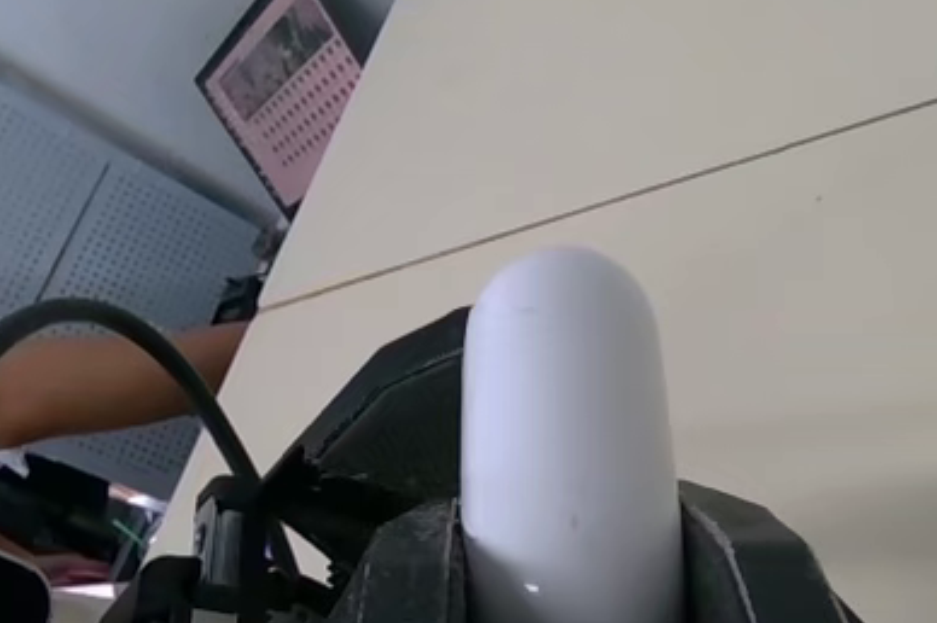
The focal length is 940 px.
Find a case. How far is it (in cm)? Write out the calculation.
Location: (568, 484)
Endpoints: (462, 512), (677, 497)
Span in pixels = √((677 - 462)² + (512 - 497)²) = 216 px
Real span ≈ 1.9 cm
Distance = focal length × real span / span in pixels = 940 × 1.9 / 216 = 8.3 cm
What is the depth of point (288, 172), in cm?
100.8
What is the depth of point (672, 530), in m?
0.084
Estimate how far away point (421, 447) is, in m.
0.138
